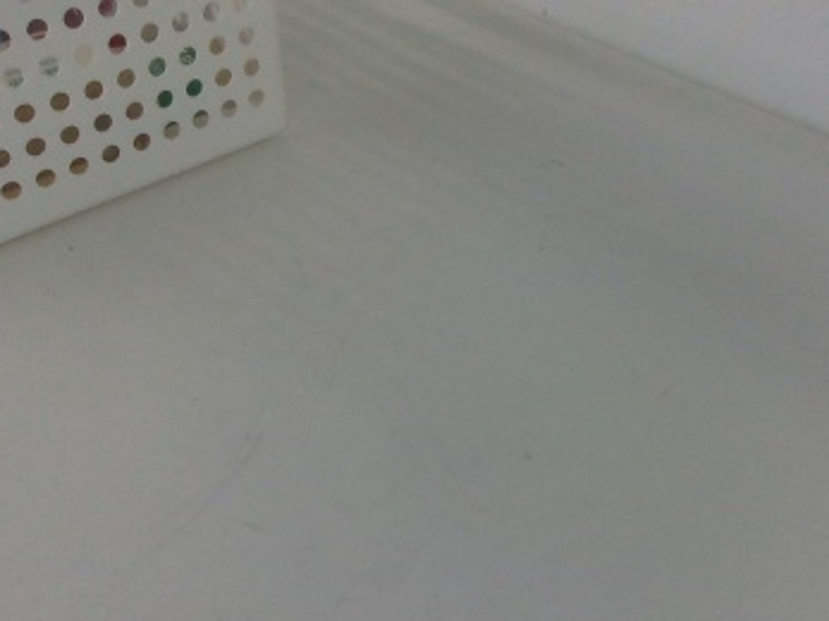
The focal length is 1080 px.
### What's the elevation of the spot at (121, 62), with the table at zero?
6.9 centimetres

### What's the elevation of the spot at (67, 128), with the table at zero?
4.7 centimetres

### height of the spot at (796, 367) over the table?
0.0 centimetres

